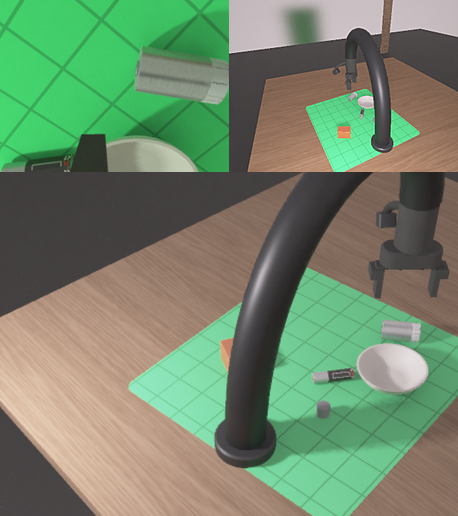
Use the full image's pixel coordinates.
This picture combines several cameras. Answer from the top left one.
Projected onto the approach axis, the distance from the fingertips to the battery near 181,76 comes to 6.5 cm.
